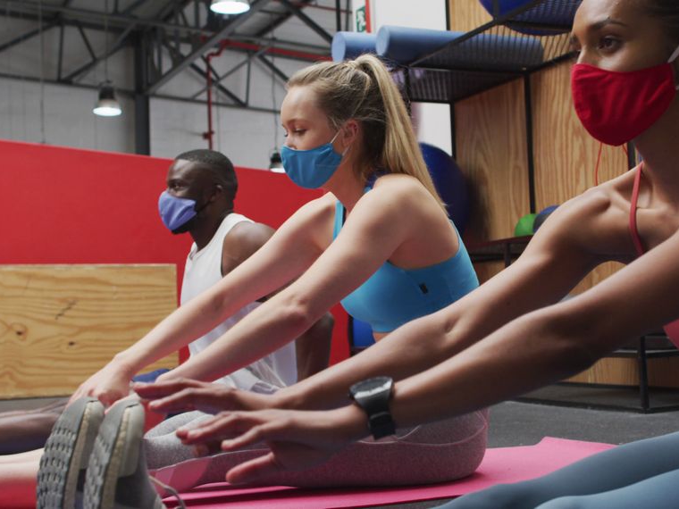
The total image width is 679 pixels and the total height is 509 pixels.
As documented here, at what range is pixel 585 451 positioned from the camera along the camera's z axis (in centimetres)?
243

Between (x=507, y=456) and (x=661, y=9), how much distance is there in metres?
1.63

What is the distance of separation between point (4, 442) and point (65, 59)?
13487 millimetres

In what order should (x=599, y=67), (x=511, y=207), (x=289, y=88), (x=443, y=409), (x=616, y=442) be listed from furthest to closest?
(x=511, y=207), (x=616, y=442), (x=289, y=88), (x=599, y=67), (x=443, y=409)

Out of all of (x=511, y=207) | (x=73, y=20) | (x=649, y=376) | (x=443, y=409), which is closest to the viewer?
(x=443, y=409)

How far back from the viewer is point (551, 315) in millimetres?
849

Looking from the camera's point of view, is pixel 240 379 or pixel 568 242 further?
pixel 240 379

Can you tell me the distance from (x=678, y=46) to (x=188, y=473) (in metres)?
1.34

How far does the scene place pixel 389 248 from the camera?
170cm

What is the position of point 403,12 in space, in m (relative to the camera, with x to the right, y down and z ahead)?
(0.42, -1.60, 5.88)

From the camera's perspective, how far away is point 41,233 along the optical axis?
4728 millimetres

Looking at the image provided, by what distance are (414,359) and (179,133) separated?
49.2ft

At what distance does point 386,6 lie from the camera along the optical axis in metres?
6.07

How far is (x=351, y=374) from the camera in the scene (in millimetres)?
986

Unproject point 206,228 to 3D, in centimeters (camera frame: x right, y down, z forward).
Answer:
(-43, -8, 291)

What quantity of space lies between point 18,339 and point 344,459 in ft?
8.01

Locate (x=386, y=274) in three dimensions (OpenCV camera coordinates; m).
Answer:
(0.10, 0.04, 1.89)

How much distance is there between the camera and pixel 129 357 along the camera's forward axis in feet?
5.72

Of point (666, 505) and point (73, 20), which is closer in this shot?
point (666, 505)

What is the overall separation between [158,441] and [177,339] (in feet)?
0.70

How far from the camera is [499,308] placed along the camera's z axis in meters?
1.14

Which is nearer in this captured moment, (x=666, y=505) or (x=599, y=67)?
(x=666, y=505)

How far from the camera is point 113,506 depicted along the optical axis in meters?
1.17
